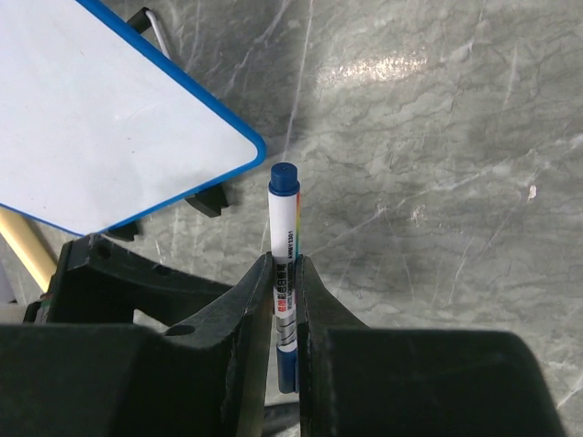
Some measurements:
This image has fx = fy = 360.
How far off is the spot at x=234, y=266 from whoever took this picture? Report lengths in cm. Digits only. 33.7
